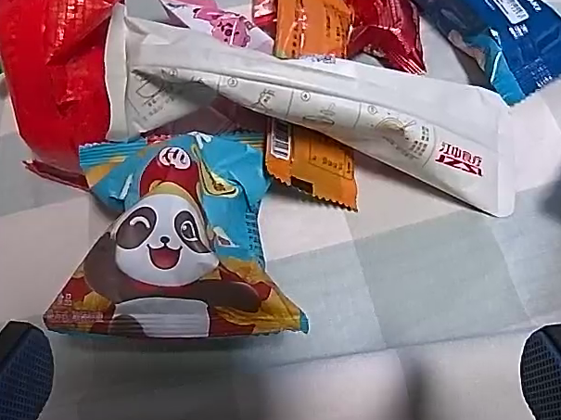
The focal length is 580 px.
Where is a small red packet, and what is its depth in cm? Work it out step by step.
Location: (387, 23)
Edge pixels: (352, 28), (419, 25)
Apparent span = √((419 - 352)² + (28 - 25)²) = 67 px
Real span ≈ 3.4 cm
Distance = focal length · real span / apparent span = 580 · 3.4 / 67 = 29.4 cm
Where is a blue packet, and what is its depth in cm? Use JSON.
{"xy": [478, 4], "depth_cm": 26.5}
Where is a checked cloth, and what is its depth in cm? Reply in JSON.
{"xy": [488, 297], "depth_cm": 21.0}
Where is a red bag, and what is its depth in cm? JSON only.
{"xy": [57, 31], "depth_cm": 23.1}
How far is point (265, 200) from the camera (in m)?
0.245
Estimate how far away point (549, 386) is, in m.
0.093
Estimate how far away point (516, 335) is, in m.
0.195
